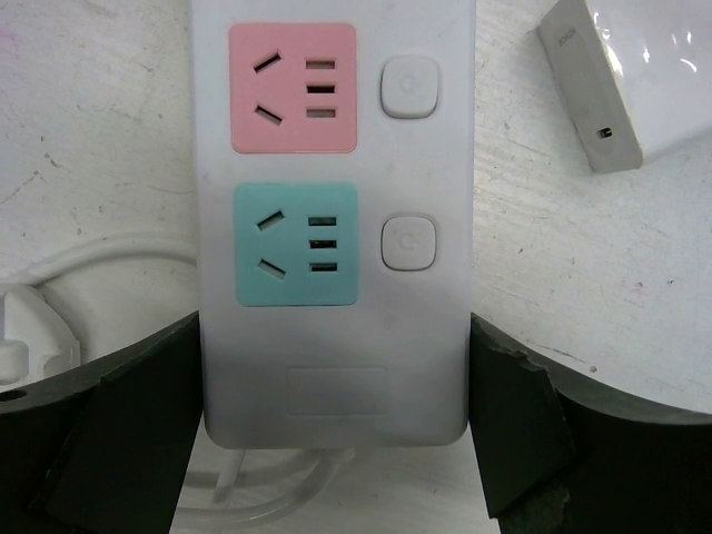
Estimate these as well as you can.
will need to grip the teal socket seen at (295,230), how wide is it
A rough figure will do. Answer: Around 3 centimetres across.
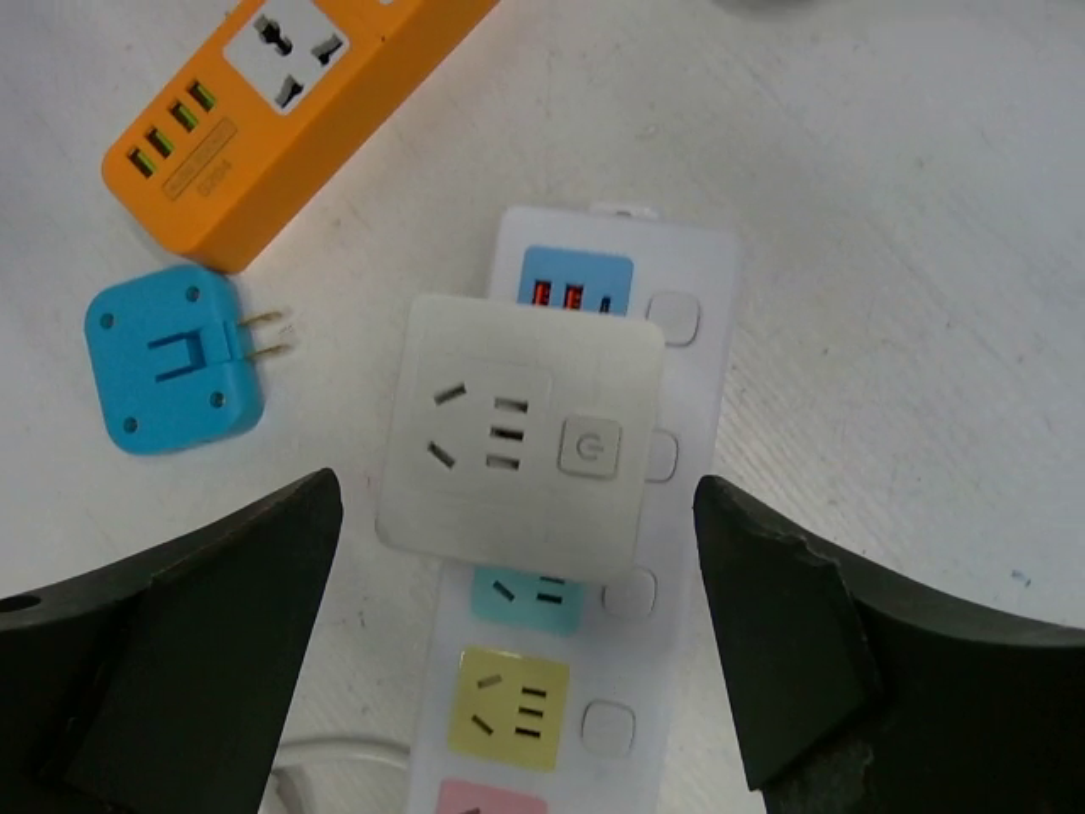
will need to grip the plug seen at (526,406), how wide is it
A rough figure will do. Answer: Around 6 centimetres across.
